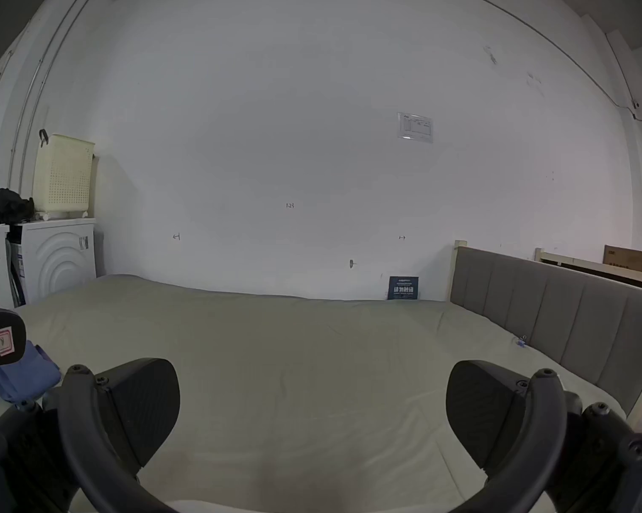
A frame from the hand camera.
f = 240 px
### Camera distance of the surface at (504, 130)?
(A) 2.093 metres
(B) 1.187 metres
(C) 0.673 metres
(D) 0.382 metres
(B) 1.187 metres

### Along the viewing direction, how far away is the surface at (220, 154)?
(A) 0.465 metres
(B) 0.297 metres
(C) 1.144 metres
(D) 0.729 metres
(C) 1.144 metres

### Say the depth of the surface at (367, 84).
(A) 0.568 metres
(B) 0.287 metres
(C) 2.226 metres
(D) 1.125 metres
(D) 1.125 metres

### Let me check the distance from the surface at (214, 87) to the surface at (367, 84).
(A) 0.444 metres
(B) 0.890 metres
(B) 0.890 metres

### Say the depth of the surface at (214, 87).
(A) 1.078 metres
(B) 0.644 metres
(A) 1.078 metres

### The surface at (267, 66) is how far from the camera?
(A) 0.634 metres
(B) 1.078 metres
(B) 1.078 metres

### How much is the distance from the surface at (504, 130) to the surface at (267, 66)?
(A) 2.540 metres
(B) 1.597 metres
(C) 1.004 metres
(B) 1.597 metres

